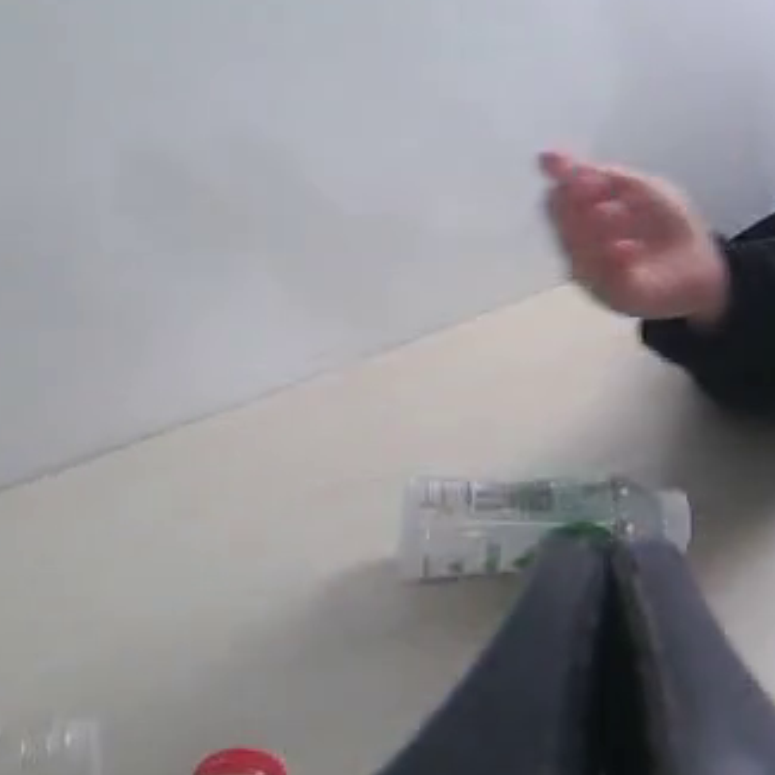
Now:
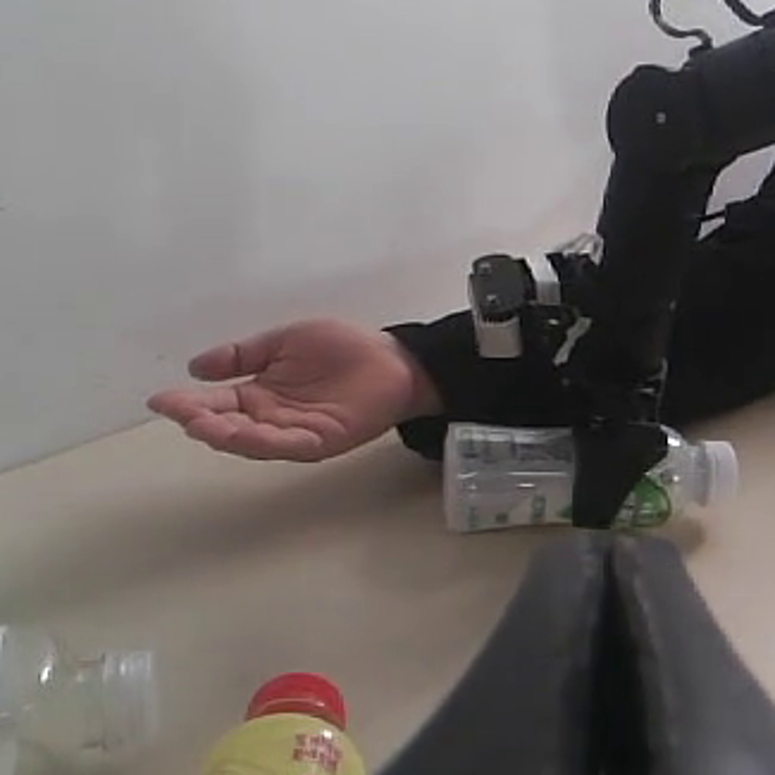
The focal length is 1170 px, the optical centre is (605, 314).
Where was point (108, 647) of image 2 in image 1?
[53, 714]
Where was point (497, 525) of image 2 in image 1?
[450, 574]
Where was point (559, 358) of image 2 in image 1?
moved
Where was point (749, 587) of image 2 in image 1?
hidden
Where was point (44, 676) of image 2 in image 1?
out of view
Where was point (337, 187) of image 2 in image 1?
[301, 221]
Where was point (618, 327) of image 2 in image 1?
moved
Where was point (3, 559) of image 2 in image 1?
out of view
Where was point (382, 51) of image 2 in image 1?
[348, 87]
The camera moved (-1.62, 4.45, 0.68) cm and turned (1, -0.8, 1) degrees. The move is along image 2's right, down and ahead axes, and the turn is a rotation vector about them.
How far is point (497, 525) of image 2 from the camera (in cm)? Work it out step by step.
In image 1: (450, 574)
Lens distortion: small
Without the rotation = (450, 574) rotated by (-1, 0.8, -1) degrees = (471, 598)
Shift in y = 598 - 525 = 73 px
Pixels from centre = 598 - 314 = 284 px
Depth = (focal length * move down - pixels from centre * move ahead) / shift = (1170 * 4.45 - 284 * 0.68) / 73 = (5206.5 - 193.12) / 73 = 5013.38 / 73 = 68.7 cm
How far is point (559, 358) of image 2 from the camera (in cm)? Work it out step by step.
In image 1: it moved, so can't triangulate
Estimated depth ≈ 69.2 cm
